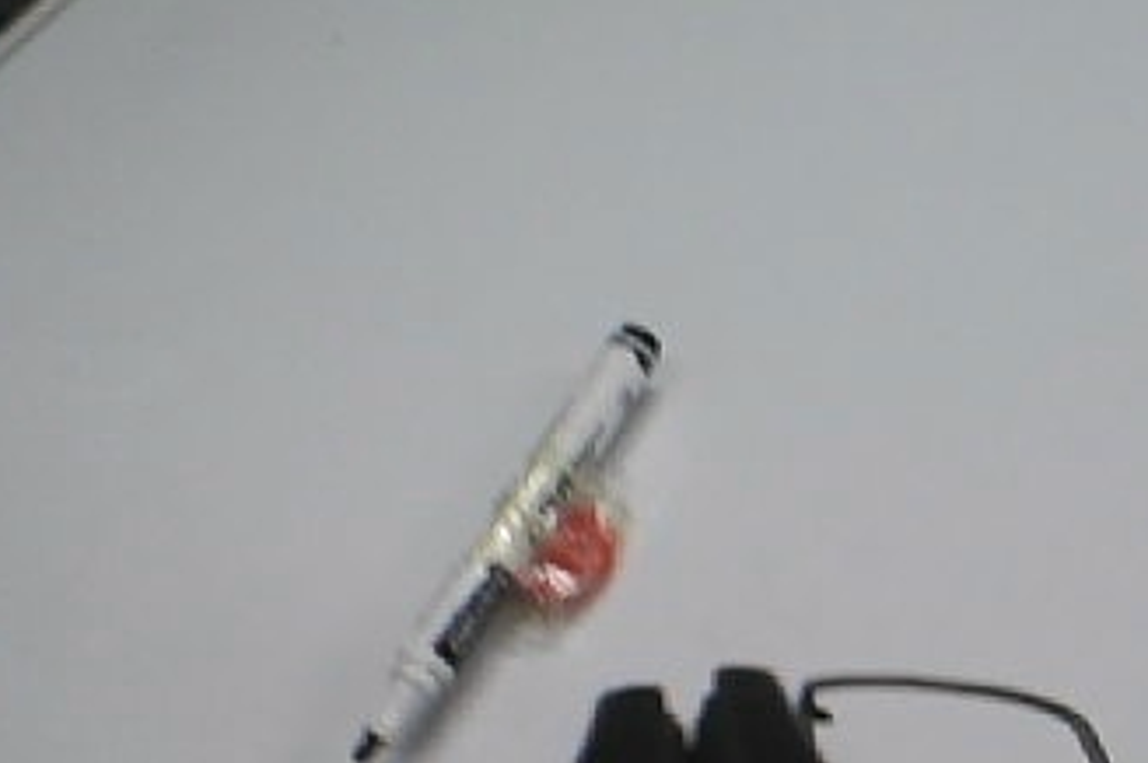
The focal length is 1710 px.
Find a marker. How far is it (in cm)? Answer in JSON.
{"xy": [617, 379], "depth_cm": 46.2}
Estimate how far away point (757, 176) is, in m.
0.521
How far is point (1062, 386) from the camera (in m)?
0.428
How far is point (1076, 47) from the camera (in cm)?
50.6
